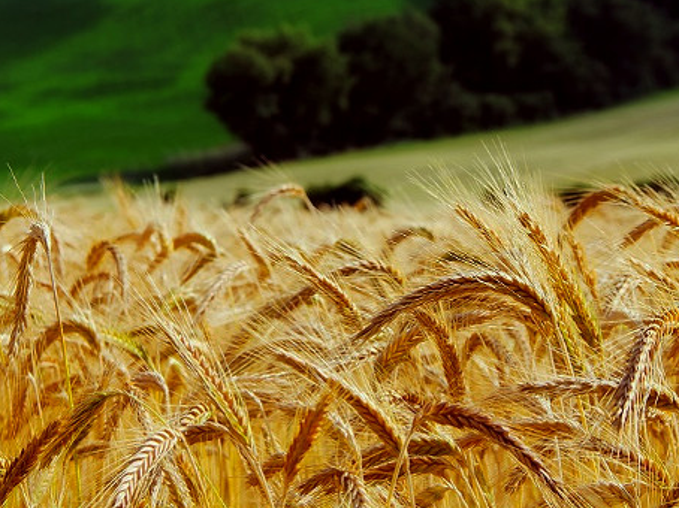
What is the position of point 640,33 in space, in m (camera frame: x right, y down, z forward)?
(10.58, -7.75, 41.94)

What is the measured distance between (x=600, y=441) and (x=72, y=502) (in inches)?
47.0

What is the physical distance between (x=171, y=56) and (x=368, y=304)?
49.9m

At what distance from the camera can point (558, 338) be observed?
211cm

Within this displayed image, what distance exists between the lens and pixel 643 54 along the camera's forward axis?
4276cm

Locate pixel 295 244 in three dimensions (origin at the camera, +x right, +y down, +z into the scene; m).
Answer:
(-0.13, -0.03, 3.45)

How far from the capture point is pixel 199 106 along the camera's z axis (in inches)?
1878

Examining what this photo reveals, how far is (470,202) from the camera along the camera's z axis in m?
2.55

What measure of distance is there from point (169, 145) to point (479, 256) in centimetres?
4274

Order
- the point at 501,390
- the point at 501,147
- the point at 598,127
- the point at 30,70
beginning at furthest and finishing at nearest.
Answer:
1. the point at 30,70
2. the point at 598,127
3. the point at 501,147
4. the point at 501,390

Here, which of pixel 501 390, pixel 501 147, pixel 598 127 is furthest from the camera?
pixel 598 127

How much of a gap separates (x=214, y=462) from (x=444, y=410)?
123cm

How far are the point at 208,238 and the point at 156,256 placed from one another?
0.65 ft

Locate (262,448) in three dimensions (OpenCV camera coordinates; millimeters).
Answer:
(-186, 470, 2910)

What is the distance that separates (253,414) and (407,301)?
0.70 metres

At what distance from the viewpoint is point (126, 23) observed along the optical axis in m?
54.3

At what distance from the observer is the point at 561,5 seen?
42.3 m

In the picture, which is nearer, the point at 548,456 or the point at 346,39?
the point at 548,456

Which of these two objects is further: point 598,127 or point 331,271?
point 598,127

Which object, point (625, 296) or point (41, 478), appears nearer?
point (41, 478)

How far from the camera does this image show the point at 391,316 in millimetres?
2065

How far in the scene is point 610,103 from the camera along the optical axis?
42907 mm

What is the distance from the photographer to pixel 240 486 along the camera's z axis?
2893 mm
